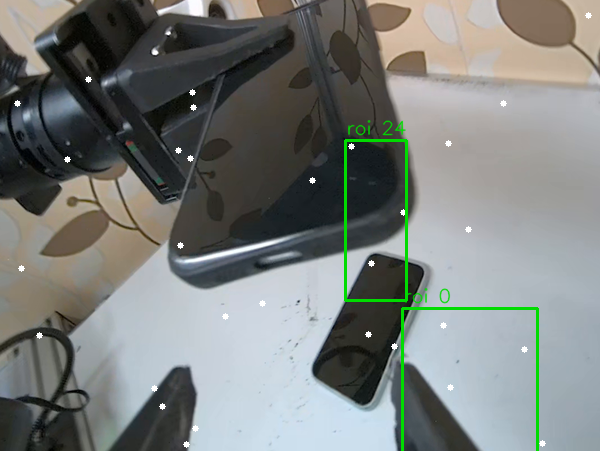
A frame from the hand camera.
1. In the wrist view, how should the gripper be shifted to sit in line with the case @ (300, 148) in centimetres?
right: 0.4, up: 4.1
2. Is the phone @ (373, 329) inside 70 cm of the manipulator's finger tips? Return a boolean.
true
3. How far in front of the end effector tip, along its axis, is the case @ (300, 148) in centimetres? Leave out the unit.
4.7
